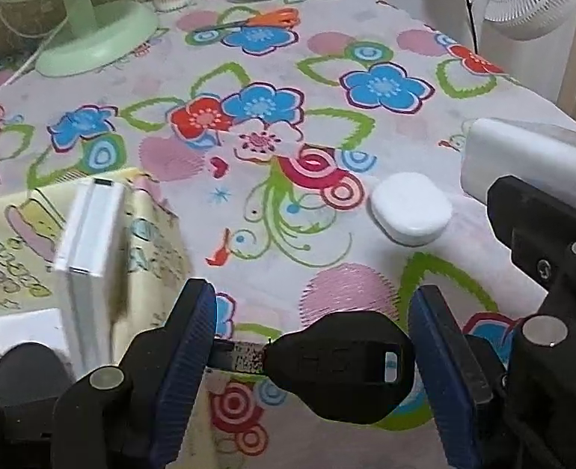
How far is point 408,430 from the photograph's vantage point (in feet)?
0.691

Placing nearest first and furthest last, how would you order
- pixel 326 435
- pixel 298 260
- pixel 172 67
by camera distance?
pixel 326 435
pixel 298 260
pixel 172 67

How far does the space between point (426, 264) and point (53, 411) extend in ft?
0.780

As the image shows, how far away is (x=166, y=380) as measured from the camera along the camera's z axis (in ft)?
0.262

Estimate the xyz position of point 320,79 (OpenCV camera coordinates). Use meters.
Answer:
(0.030, -0.143, 0.409)

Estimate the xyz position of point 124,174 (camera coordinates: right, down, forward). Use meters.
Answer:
(-0.077, -0.027, 0.205)

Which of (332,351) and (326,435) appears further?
(326,435)

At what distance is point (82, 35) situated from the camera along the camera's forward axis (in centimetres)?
49.3

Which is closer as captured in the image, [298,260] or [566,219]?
[566,219]

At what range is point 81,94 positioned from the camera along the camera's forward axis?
17.44 inches

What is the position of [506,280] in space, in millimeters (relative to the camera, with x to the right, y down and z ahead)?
(131, 31, 257)

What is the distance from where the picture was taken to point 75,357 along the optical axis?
179 mm

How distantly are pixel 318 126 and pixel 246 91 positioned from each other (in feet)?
0.293

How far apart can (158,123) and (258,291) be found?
0.192 metres

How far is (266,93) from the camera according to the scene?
1.323 ft

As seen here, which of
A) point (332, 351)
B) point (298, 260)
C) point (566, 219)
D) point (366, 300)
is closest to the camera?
point (566, 219)

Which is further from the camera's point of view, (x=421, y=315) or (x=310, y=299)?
(x=310, y=299)

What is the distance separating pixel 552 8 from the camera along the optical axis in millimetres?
598

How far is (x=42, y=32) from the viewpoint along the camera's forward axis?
1.829 feet

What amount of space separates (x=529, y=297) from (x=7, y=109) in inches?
21.25

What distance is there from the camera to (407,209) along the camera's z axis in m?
0.280

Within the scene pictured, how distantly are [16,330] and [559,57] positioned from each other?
57.90 inches

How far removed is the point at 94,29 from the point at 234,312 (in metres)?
0.434
